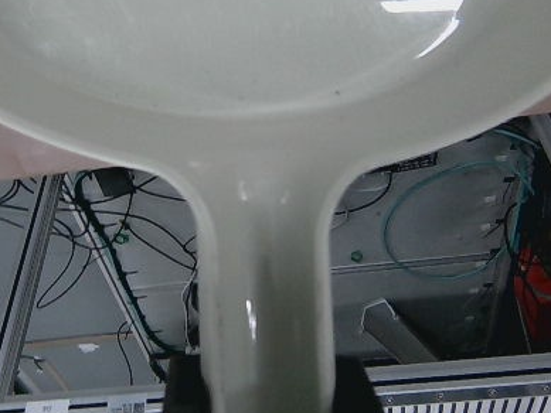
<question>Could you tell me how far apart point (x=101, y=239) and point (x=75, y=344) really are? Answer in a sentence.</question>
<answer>The distance of point (x=101, y=239) from point (x=75, y=344) is about 67.1cm.</answer>
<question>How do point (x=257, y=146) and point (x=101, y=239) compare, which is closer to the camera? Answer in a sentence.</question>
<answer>Of the two, point (x=257, y=146) and point (x=101, y=239), the one nearest the camera is point (x=257, y=146).</answer>
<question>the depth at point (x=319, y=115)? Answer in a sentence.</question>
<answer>From the viewpoint of this photo, point (x=319, y=115) is 20.1cm away.</answer>
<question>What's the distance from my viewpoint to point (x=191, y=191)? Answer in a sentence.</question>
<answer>From the lens, point (x=191, y=191) is about 15.9cm away.</answer>
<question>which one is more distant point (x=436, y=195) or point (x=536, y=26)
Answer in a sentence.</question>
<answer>Of point (x=436, y=195) and point (x=536, y=26), the one sitting further away is point (x=436, y=195).</answer>
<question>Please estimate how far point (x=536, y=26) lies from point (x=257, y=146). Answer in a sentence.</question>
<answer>The distance separating point (x=536, y=26) and point (x=257, y=146) is roughly 9.1cm.</answer>
